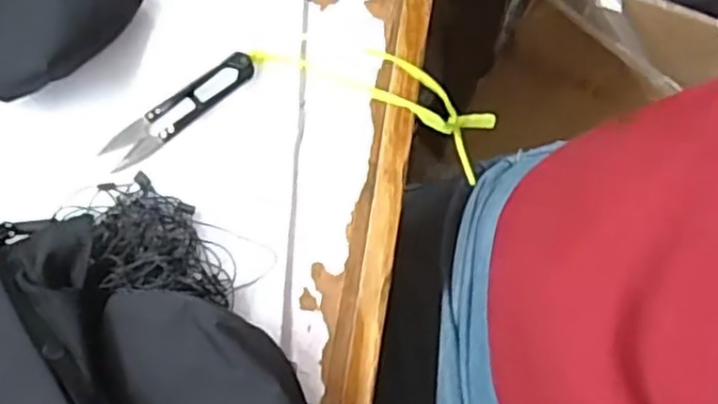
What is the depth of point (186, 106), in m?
0.404
